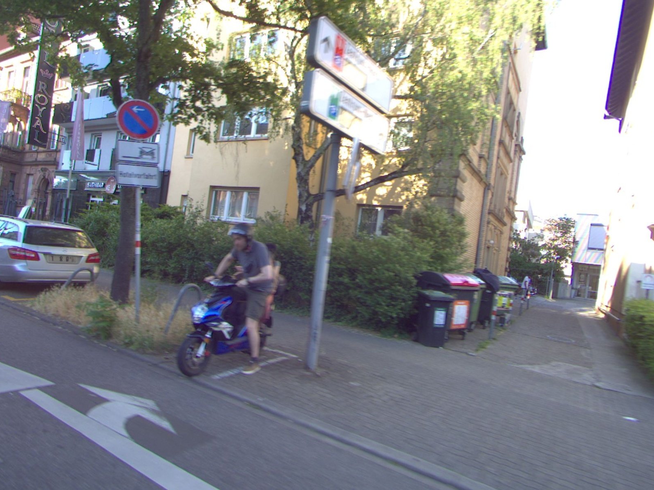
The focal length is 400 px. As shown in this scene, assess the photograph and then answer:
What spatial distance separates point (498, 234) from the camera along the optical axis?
63.5 ft

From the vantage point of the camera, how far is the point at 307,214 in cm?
1208

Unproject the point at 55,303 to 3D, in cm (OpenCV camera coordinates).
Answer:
(-473, 98, 700)

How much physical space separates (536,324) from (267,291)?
1197cm

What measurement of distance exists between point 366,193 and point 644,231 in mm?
8507

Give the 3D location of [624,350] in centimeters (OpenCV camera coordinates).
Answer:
(780, 267, 1054)

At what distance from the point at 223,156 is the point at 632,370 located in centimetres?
1369

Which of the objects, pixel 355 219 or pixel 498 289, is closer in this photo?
pixel 498 289

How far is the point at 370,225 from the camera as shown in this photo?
576 inches

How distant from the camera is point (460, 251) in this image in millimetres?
10899

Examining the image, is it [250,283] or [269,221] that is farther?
[269,221]

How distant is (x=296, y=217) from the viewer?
559 inches

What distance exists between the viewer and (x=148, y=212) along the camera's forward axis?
16.5 metres

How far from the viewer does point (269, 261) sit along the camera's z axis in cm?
485

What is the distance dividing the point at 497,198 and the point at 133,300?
15.7m

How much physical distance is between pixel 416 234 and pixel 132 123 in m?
7.10

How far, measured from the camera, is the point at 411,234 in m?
10.2

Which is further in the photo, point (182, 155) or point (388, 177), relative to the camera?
point (182, 155)

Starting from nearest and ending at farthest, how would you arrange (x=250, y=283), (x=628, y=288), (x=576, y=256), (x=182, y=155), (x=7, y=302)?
(x=250, y=283), (x=7, y=302), (x=628, y=288), (x=182, y=155), (x=576, y=256)

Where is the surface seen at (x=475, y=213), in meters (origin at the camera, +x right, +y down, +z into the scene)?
(5.67, -1.14, 15.50)

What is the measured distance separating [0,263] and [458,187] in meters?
11.8

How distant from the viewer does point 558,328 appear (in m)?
13.5

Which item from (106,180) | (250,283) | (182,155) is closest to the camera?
(250,283)
